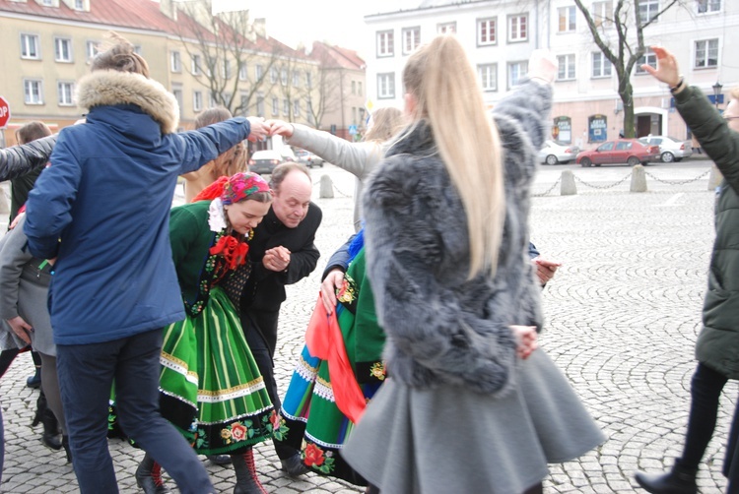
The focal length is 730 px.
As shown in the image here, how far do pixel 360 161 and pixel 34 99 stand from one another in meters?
50.4

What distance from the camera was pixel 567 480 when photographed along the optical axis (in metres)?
3.59

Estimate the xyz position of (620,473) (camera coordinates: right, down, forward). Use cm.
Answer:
(125, 113, 364)

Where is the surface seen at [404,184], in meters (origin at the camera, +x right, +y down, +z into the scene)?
(0.10, -0.18, 2.07)

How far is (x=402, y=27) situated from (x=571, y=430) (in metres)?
56.9

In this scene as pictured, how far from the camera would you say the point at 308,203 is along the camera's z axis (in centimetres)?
389

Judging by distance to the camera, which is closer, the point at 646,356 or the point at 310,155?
the point at 646,356

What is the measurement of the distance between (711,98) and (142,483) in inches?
1604

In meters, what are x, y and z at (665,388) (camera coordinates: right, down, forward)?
(1.96, 0.94, 4.82)

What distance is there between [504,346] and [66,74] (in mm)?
52857

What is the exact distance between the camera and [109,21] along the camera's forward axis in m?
51.8

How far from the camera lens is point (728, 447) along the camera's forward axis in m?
3.14

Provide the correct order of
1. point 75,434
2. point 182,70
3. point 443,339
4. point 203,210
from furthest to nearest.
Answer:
point 182,70, point 203,210, point 75,434, point 443,339

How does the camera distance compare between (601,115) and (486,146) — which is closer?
(486,146)

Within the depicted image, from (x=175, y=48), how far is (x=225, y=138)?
2243 inches

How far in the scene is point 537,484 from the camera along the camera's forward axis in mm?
2201

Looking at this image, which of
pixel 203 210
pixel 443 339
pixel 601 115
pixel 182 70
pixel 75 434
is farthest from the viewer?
pixel 182 70

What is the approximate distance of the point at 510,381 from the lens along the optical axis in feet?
6.93

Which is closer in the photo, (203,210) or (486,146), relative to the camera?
(486,146)

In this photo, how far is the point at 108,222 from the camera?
2.74 metres

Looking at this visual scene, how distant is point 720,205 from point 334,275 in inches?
67.2

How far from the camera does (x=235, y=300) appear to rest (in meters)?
3.66

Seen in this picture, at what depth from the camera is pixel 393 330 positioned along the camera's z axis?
2.09m
